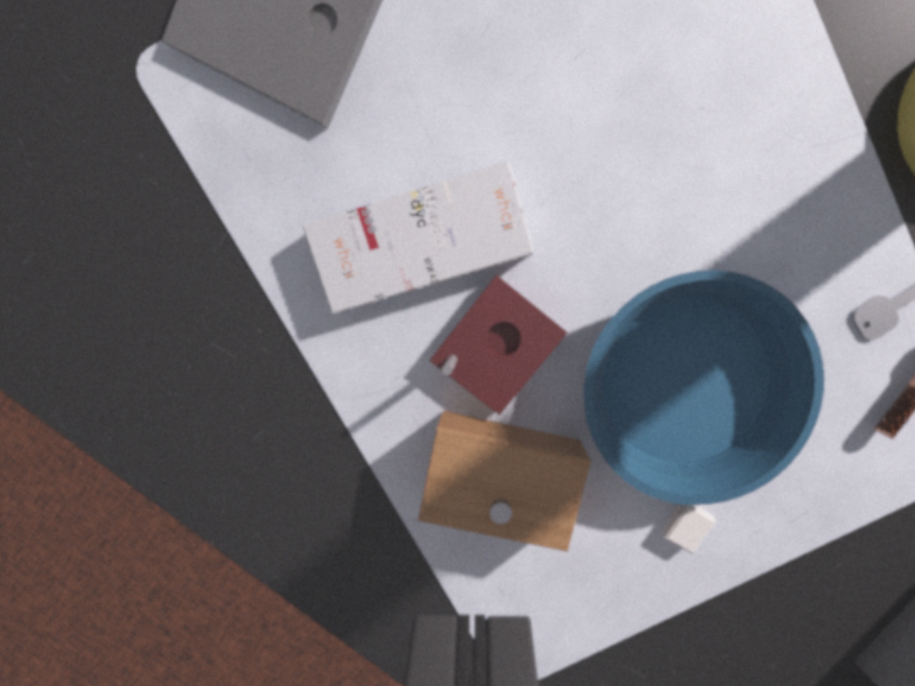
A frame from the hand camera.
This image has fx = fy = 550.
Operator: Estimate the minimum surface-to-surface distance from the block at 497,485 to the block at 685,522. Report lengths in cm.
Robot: 6.1
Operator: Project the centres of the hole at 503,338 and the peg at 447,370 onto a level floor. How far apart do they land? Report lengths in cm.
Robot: 3.1
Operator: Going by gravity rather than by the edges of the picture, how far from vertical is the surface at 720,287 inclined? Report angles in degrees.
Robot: 23
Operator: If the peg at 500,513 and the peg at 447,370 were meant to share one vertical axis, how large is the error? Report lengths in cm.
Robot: 8.0
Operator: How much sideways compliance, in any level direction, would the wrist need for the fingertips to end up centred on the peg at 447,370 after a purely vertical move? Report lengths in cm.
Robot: 2.5
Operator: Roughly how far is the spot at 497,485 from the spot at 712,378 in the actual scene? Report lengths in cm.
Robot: 13.8
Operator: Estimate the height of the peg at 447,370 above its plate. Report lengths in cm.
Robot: 3.6
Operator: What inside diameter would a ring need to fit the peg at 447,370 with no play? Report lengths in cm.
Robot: 0.5
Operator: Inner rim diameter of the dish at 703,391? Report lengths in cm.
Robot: 11.6
